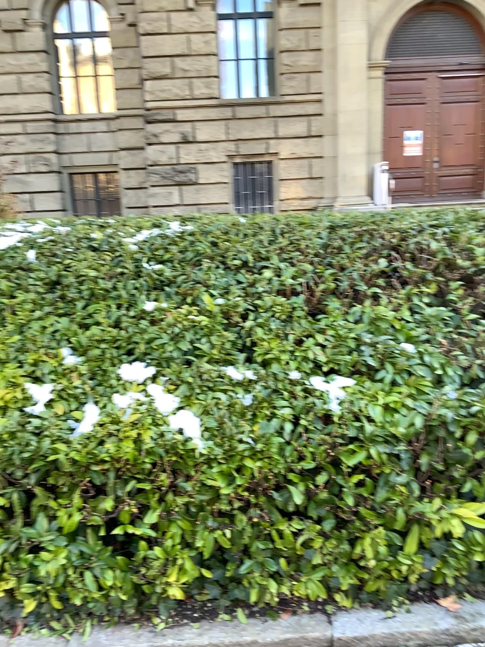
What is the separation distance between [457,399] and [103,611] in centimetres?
163

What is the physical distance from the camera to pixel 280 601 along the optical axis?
2096 millimetres

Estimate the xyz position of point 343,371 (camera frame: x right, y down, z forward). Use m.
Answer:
(0.43, 0.23, 2.28)

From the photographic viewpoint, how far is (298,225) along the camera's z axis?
3258 millimetres

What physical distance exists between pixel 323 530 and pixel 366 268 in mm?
1328

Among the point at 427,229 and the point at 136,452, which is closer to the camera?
the point at 136,452

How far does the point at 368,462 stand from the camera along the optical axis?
2.01m

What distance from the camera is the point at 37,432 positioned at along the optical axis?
2070 millimetres

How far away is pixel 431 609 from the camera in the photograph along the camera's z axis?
2084 mm

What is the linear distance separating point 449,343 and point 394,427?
0.54 m

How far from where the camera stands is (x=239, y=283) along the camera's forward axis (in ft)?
8.98

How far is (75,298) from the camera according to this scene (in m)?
2.62

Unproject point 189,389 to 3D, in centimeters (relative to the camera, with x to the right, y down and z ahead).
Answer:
(-22, 30, 224)

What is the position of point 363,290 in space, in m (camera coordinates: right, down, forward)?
(0.61, -0.13, 2.69)

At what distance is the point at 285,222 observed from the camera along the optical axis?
3.30m

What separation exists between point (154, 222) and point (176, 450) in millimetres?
1866

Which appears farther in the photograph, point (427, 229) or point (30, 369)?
point (427, 229)

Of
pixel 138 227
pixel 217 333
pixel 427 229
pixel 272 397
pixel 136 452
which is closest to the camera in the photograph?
pixel 136 452

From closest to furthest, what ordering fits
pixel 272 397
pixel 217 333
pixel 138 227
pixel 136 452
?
pixel 136 452
pixel 272 397
pixel 217 333
pixel 138 227

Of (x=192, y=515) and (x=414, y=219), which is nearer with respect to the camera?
(x=192, y=515)

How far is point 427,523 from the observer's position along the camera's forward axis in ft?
6.77

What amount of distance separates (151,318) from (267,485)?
94 centimetres

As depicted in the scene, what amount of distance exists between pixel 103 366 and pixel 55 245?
41.2 inches
